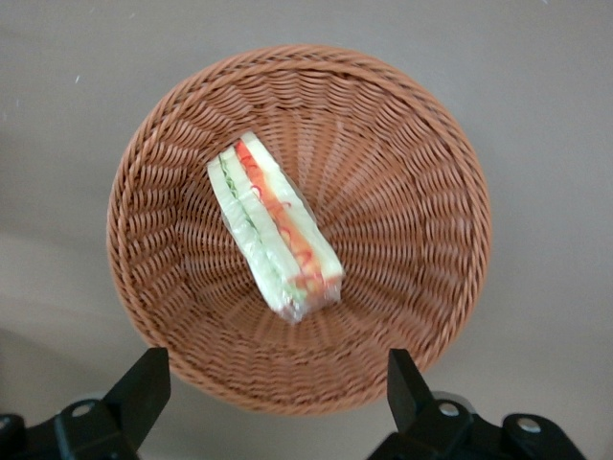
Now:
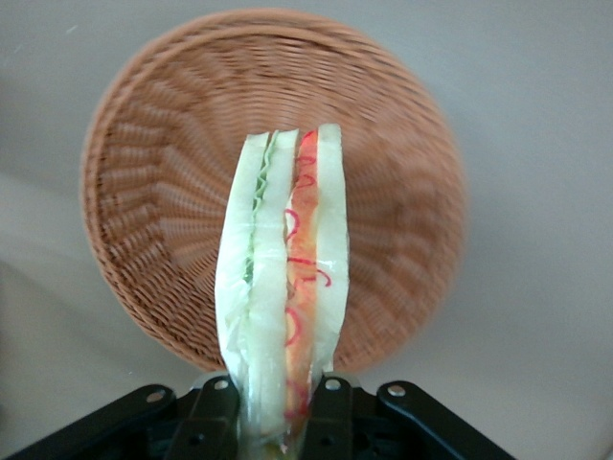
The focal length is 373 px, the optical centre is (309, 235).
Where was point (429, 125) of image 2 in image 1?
[448, 137]
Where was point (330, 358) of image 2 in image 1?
moved
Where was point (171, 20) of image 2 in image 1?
[182, 63]
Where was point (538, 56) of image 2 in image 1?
[524, 69]
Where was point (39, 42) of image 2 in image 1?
[43, 96]
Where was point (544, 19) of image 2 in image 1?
[524, 38]
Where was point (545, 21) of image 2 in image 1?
[525, 40]
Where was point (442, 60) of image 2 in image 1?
[441, 80]
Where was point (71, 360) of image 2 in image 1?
hidden
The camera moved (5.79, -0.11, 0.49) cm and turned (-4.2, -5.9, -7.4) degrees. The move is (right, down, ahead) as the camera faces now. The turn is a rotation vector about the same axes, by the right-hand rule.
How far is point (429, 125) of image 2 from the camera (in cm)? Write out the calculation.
Same point in image 1: (448, 137)
Lens distortion: small
With the camera's turn undone = (448, 137) rotated by (4.2, 5.9, 7.4) degrees = (512, 125)
Disparity in x = 512 - 429 = 83 px
Pixels from centre = 512 - 309 = 203 px
Depth = (focal length * move right - pixels from centre * move ahead) / disparity = (373 * 5.79 - 203 * 0.49) / 83 = (2159.67 - 99.47) / 83 = 2060.2 / 83 = 24.8 cm
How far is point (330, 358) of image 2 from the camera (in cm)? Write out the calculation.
Same point in image 1: it moved, so can't triangulate
Depth by eye ≈ 12.2 cm
